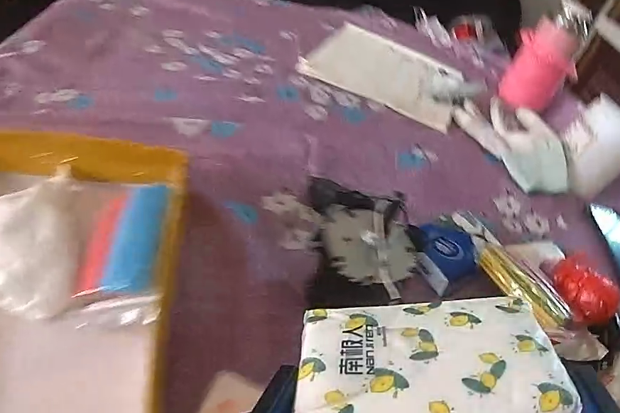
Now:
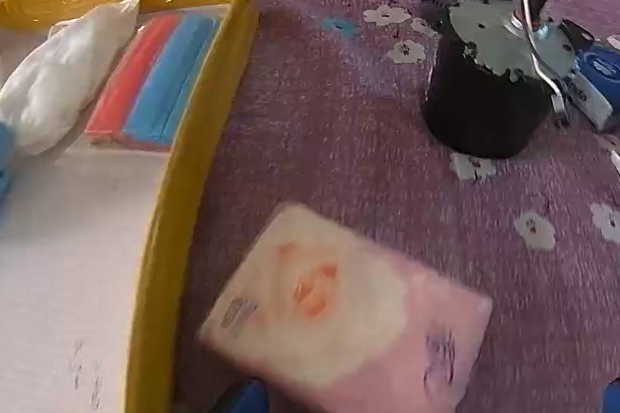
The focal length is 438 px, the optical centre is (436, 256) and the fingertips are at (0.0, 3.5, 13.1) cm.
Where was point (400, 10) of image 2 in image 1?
[291, 197]
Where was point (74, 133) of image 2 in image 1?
[60, 296]
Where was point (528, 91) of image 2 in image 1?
[376, 291]
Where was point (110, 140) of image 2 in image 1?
[92, 302]
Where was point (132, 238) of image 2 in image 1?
[131, 370]
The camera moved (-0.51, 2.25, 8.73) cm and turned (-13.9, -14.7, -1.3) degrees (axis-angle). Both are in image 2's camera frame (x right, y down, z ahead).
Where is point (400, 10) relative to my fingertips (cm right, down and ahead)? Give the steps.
In image 1: (291, 197)
Lens distortion: too large to triangulate
Depth by eye ≈ 23.3 cm
Right of the camera ≈ -2.2 cm
Down from the camera ≈ -14.8 cm
From the fingertips = (right, down, depth) - fingertips = (-2.2, -14.8, 23.3) - (0.0, 3.5, 13.1) = (-2.2, -18.3, 10.2) cm
Between the fingers? no
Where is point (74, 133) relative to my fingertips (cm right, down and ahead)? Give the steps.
In image 1: (60, 296)
Lens distortion: too large to triangulate
Depth by eye ≈ 14.5 cm
Right of the camera ≈ -16.8 cm
Down from the camera ≈ -5.7 cm
From the fingertips = (right, down, depth) - fingertips = (-16.8, -5.7, 14.5) - (0.0, 3.5, 13.1) = (-16.8, -9.2, 1.4) cm
Between the fingers? no
